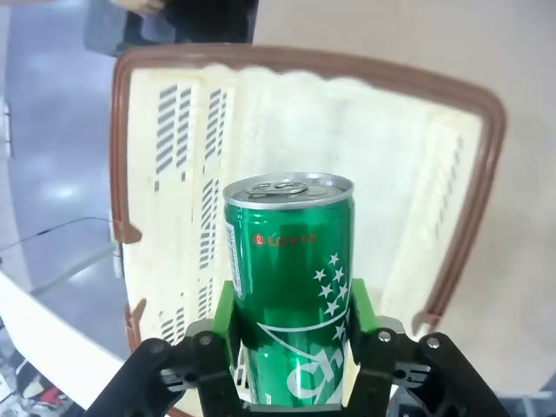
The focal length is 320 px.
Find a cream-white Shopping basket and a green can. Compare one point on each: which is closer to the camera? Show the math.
Cream-white Shopping basket: at (207, 117), depth ~ 31.9 cm
Green can: at (288, 221), depth ~ 10.3 cm
Depths: 10.3 < 31.9
Closer: green can
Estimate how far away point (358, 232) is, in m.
0.378
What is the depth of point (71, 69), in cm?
131.2
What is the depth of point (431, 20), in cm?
27.5
